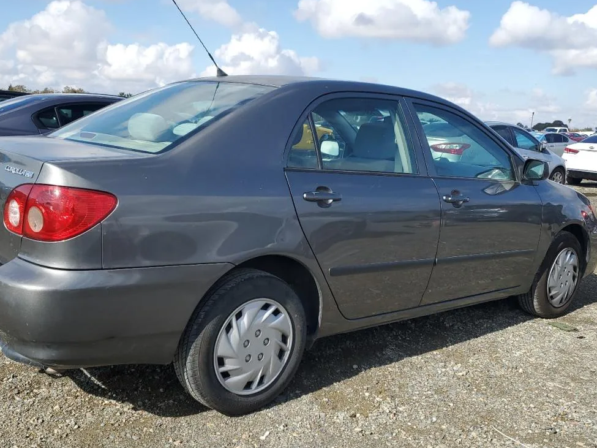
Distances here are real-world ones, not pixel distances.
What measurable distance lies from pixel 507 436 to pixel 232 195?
1736 millimetres

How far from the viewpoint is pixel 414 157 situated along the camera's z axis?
3.92 metres

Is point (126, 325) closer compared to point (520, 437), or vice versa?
point (126, 325)

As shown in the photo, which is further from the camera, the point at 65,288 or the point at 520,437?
the point at 520,437

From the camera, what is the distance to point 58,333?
8.36 ft

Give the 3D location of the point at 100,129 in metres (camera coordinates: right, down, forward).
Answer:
(-1.06, -0.51, 3.53)

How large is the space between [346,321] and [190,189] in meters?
1.24

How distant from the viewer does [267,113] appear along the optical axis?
326 centimetres

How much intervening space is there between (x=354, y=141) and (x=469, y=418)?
1.56 metres

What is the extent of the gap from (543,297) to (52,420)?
3.57m

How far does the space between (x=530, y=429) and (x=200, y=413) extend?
1.61 metres

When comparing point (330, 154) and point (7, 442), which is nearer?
point (7, 442)

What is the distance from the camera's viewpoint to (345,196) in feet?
11.2

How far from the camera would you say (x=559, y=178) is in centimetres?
1476

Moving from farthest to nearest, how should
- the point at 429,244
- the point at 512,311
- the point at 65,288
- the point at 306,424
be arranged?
the point at 512,311 → the point at 429,244 → the point at 306,424 → the point at 65,288

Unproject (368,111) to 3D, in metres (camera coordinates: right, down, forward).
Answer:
(0.40, -0.64, 3.82)

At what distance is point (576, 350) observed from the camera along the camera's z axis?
4.45 m

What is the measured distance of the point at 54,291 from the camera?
2.50 metres

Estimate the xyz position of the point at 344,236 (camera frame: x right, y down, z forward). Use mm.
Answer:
(232, 63, 3380)

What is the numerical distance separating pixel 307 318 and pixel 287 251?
50 cm

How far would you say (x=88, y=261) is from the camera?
254 cm

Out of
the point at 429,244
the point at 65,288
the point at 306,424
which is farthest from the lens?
the point at 429,244

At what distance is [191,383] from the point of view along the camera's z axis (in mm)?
2969
